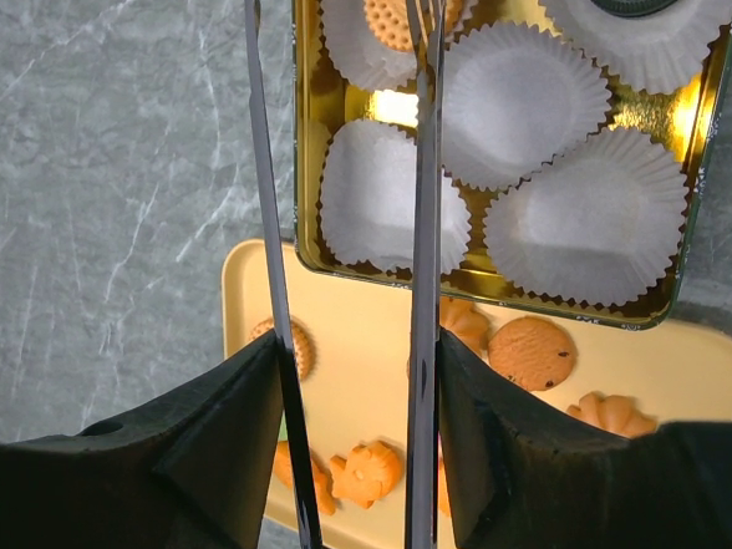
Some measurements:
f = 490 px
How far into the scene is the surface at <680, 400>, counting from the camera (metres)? Approximately 0.23 m.
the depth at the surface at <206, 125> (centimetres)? Close to 32 cm.
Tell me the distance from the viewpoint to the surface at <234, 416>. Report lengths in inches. Around 4 in.
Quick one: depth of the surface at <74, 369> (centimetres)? About 47 cm from the camera.
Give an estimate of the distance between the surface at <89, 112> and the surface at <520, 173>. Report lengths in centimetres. I get 33 cm.
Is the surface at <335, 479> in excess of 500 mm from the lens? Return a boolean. false
